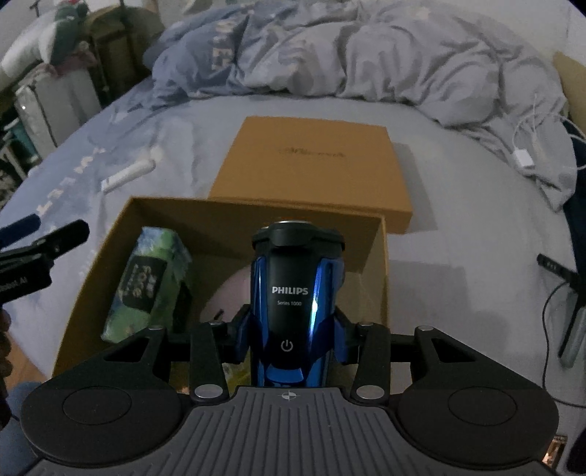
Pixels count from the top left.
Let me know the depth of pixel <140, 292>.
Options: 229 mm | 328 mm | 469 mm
229 mm

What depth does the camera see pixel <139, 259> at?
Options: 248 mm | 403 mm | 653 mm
248 mm

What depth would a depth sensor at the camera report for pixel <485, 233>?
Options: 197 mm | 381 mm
381 mm

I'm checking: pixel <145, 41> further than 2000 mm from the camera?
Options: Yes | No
No

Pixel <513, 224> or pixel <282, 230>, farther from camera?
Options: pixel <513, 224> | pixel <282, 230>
pixel <513, 224>

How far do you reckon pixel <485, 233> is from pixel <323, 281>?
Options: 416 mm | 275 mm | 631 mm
416 mm

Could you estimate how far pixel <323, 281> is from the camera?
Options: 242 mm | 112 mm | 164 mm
112 mm

